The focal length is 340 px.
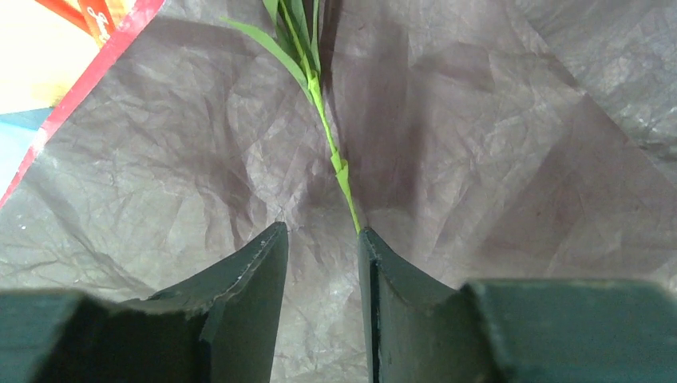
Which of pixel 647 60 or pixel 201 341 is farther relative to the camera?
pixel 647 60

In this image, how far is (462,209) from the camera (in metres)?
0.149

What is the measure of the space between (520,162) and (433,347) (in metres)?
0.114

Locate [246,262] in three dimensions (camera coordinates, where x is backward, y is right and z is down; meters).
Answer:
(-0.098, -0.025, 0.021)

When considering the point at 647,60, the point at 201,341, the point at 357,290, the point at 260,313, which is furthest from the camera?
the point at 357,290

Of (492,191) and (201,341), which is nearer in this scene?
(201,341)

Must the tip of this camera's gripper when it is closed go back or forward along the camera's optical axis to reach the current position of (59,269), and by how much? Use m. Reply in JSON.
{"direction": "forward", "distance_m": 0.019}

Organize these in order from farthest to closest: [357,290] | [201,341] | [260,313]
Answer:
1. [357,290]
2. [260,313]
3. [201,341]

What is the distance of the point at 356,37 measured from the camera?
13.2cm

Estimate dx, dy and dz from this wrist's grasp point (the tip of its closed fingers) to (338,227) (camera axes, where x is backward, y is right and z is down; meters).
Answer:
(-0.014, 0.008, 0.000)

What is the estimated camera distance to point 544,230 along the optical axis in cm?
13.9

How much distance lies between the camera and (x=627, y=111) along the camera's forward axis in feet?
0.446

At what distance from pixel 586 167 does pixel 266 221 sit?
13.6 centimetres

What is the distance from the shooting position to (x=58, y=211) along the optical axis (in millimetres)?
152

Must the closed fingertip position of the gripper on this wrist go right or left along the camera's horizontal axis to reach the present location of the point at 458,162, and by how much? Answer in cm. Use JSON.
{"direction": "right", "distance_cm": 5.7}

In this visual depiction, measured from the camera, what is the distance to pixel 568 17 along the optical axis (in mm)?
120

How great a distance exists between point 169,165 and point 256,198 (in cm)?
4.0

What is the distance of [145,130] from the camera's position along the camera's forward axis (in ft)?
0.472

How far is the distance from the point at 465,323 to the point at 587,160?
0.128 metres

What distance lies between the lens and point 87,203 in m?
0.151

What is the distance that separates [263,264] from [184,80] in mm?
87

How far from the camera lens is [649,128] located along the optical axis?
0.137m

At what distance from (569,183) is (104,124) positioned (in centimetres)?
18.8

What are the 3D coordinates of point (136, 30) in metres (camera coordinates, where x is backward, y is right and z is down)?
(-0.132, -0.078, -0.062)

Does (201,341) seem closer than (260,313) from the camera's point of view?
Yes

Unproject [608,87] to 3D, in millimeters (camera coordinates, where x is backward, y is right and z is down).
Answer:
(-131, 106, -40)

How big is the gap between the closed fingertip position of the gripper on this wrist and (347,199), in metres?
0.019
